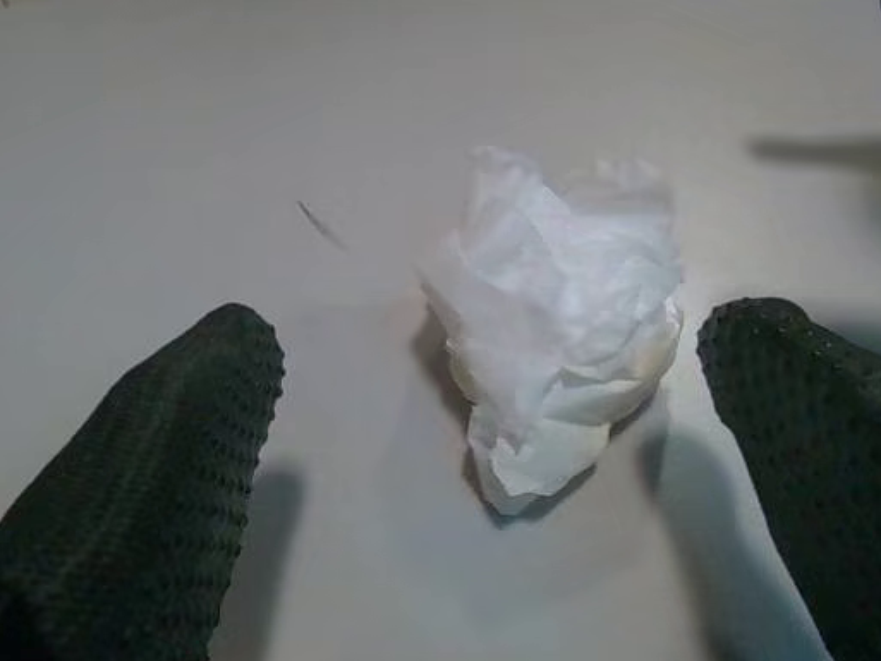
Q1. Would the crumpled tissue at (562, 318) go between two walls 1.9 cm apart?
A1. No

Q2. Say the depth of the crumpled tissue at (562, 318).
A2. Roughly 12 cm

